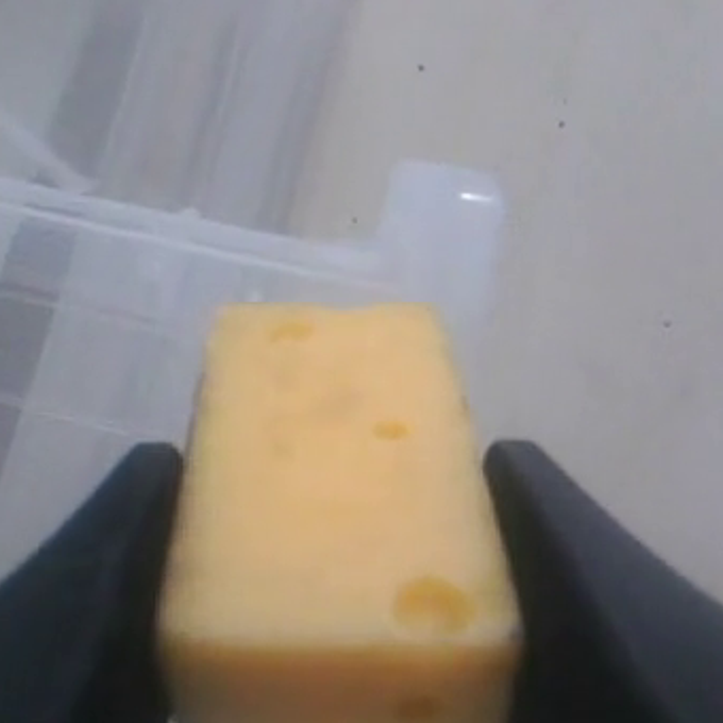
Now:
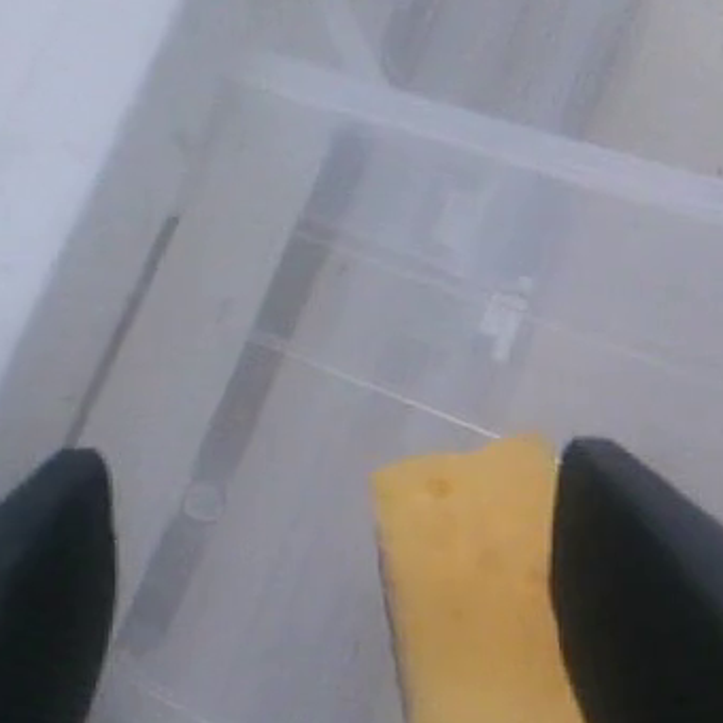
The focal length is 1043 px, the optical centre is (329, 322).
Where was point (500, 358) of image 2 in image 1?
hidden
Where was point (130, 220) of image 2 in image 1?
out of view
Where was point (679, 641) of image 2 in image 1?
on the gripper
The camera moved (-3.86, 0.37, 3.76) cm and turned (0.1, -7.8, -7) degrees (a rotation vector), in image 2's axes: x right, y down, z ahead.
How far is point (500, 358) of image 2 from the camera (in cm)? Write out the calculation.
Same point in image 1: hidden, so can't triangulate
Depth ~ 35.5 cm
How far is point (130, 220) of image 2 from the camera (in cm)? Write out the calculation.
Same point in image 1: out of view, so can't triangulate
Depth ~ 15.1 cm
